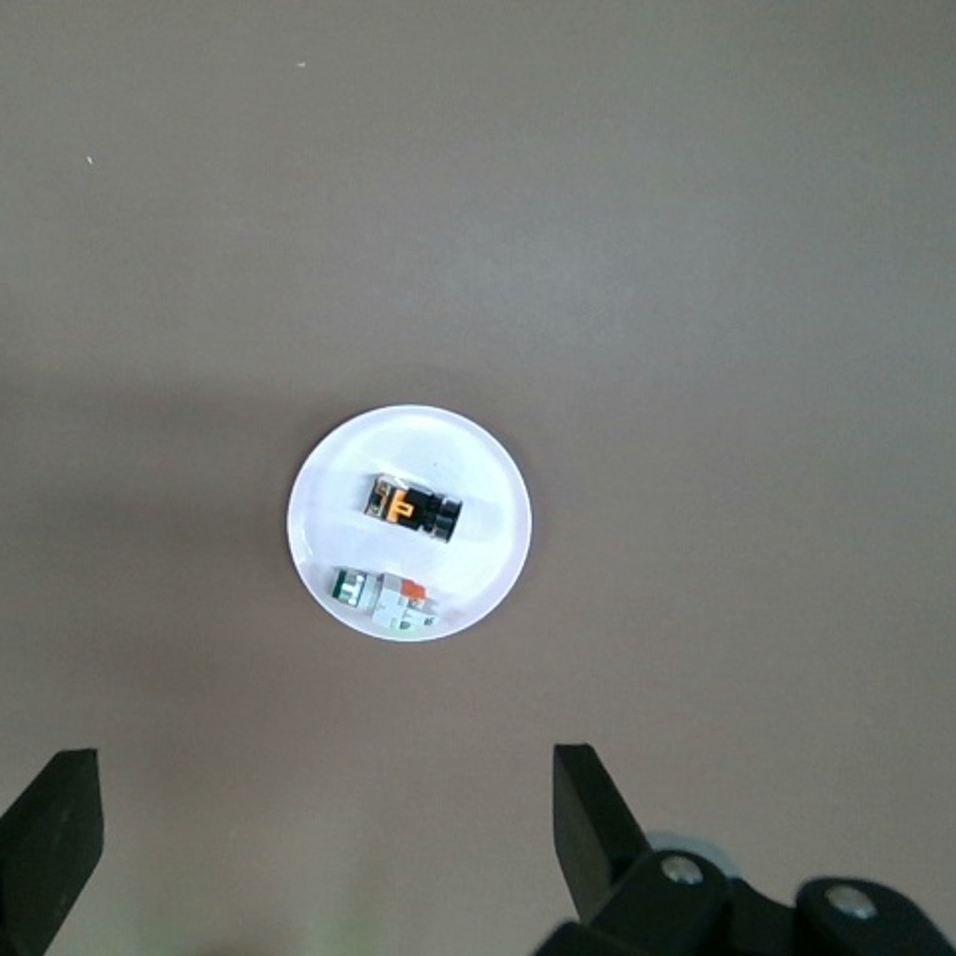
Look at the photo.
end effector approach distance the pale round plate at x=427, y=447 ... 432 mm
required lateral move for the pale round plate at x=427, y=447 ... right
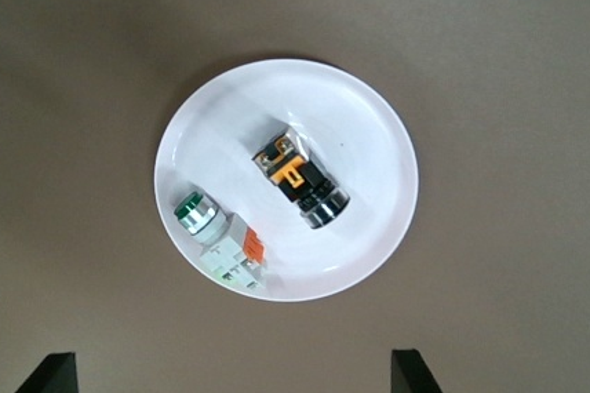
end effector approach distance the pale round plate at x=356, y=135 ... 217 mm
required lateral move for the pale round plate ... right
